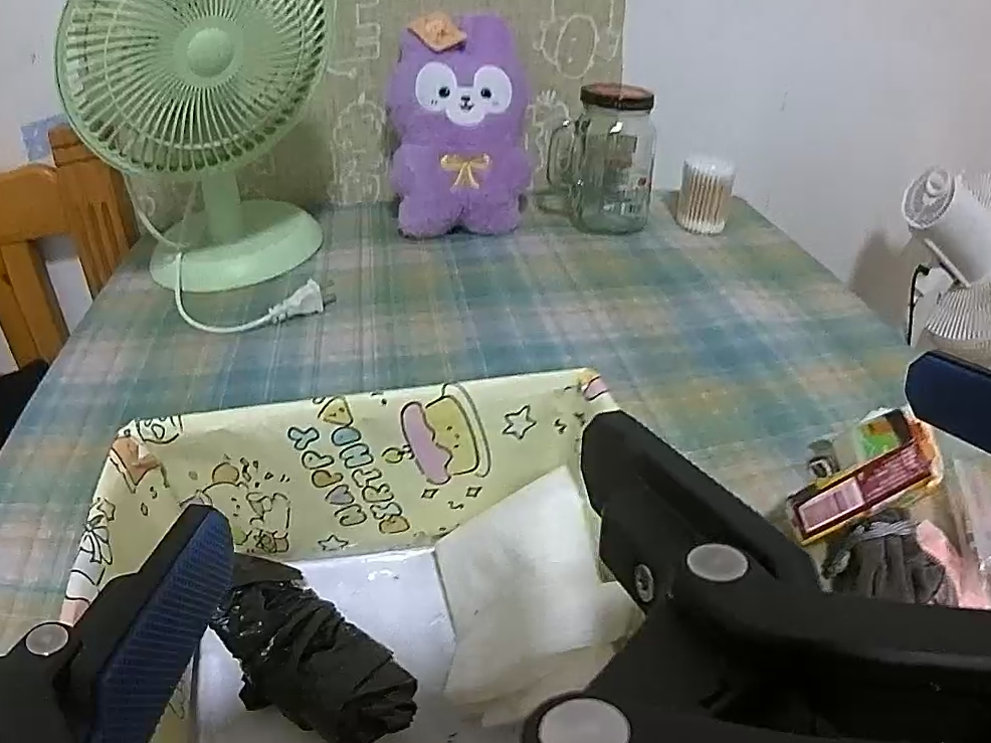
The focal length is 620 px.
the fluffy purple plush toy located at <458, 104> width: 124 mm
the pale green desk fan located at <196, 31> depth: 363 mm
